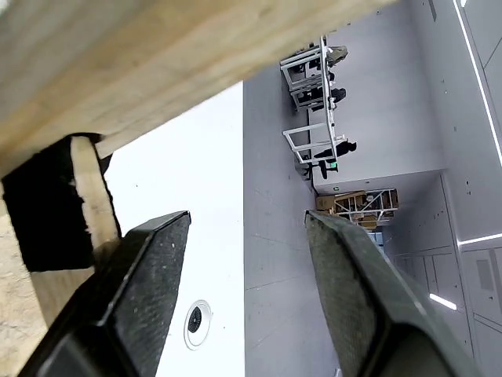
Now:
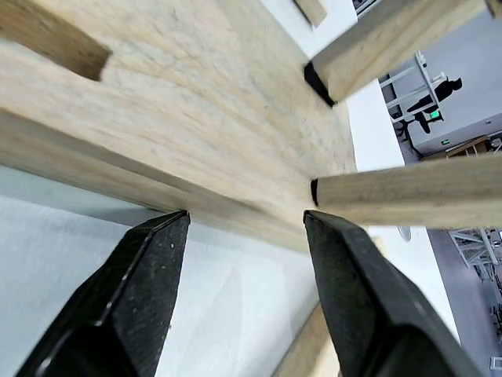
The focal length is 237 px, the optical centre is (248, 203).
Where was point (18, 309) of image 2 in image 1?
out of view
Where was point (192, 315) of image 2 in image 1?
out of view
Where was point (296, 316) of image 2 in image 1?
out of view
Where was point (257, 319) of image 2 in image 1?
out of view
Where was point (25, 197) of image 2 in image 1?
out of view
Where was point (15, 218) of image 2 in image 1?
out of view
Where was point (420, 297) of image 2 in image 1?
on the gripper
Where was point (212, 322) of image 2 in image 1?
out of view
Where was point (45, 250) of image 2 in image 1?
out of view
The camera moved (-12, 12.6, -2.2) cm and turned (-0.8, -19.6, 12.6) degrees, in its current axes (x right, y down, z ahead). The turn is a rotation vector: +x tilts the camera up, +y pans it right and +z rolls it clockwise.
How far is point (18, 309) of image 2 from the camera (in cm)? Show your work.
Same point in image 1: out of view, so can't triangulate
Depth by eye ≈ 6.4 cm
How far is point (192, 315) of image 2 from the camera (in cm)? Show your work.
Same point in image 1: out of view, so can't triangulate
Depth by eye ≈ 9.6 cm
